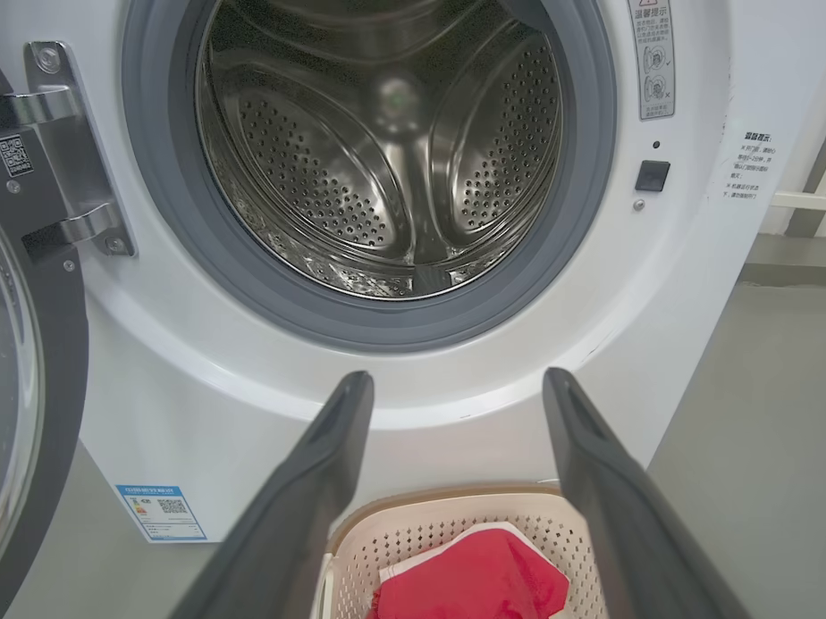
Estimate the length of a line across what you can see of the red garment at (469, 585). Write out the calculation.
Physical size: about 19.3 cm
Endpoints: (381, 585), (568, 585)
Apparent size = 568 - 381 = 187 px
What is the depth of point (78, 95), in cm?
26.5
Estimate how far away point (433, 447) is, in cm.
45.1
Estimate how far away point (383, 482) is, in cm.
47.5
